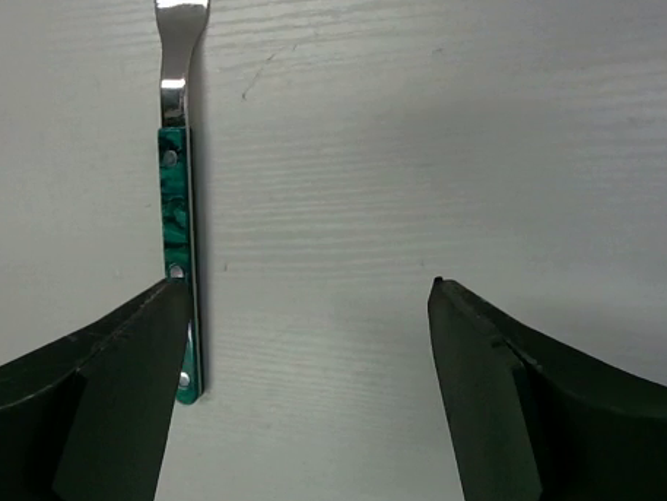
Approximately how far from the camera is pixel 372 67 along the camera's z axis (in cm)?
20.2

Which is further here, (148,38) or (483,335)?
(148,38)

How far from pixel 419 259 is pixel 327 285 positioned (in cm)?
3.7

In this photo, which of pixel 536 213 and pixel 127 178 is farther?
pixel 127 178

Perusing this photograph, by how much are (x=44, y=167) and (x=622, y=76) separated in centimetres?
23.3

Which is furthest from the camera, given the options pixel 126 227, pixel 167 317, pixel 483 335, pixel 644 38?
pixel 126 227

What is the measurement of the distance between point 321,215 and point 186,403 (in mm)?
99

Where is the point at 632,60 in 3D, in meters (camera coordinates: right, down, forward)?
(0.093, -0.059, 0.179)

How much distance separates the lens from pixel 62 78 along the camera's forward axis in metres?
0.240

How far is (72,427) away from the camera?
7.9 centimetres

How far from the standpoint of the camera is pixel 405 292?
0.701 ft

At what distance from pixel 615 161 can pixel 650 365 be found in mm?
68

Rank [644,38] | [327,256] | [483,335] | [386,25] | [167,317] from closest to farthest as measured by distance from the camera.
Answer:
1. [483,335]
2. [167,317]
3. [644,38]
4. [386,25]
5. [327,256]

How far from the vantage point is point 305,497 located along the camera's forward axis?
242 millimetres

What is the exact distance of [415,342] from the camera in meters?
0.216

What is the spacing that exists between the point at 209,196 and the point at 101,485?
15.1 cm

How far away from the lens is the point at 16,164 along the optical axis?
0.837 feet

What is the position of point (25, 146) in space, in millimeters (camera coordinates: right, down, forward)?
(-141, -47, 252)

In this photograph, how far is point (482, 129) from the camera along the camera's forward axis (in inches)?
7.69

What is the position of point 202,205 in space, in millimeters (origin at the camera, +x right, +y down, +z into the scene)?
(-53, -18, 231)

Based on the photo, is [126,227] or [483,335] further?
[126,227]

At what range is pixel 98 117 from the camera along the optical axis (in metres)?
0.238

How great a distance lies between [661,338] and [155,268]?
0.190 metres
